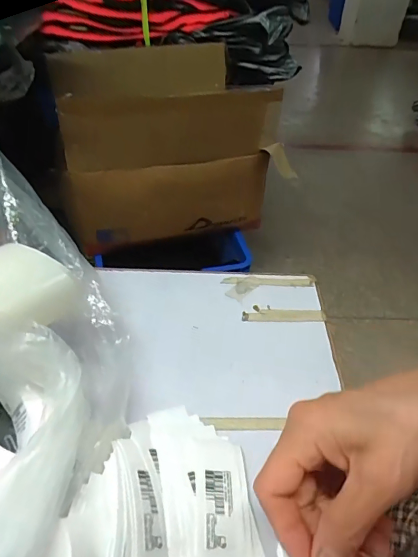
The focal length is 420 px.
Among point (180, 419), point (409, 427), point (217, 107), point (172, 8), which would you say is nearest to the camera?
point (409, 427)

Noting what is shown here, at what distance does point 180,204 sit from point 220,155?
179mm

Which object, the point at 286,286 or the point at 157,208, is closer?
the point at 286,286

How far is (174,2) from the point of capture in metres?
1.199

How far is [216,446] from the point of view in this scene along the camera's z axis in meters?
0.287

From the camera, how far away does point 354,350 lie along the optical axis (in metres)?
1.383

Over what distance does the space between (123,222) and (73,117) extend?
29.5 cm

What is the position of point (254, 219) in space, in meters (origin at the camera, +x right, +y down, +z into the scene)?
(0.128, -0.167, 1.193)

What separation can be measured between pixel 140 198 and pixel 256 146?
0.322m

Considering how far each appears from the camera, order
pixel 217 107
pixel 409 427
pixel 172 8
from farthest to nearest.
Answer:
pixel 172 8 > pixel 217 107 > pixel 409 427

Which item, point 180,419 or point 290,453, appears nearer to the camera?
point 290,453

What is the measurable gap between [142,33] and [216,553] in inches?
52.07

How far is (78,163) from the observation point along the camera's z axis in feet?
3.092

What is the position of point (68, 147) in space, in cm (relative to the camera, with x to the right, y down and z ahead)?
(-30.7, -28.6, 91.5)

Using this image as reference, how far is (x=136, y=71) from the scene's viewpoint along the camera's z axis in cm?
119.4

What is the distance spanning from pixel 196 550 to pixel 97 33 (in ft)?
4.559

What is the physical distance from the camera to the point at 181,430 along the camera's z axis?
29.2 cm

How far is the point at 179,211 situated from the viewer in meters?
1.082

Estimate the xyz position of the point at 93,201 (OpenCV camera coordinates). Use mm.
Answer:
(-279, -187, 1018)

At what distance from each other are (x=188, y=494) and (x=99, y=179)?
2.750 ft

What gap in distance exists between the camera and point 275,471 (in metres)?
0.211

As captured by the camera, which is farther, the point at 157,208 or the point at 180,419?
the point at 157,208

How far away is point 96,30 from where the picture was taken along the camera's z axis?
125.6 cm
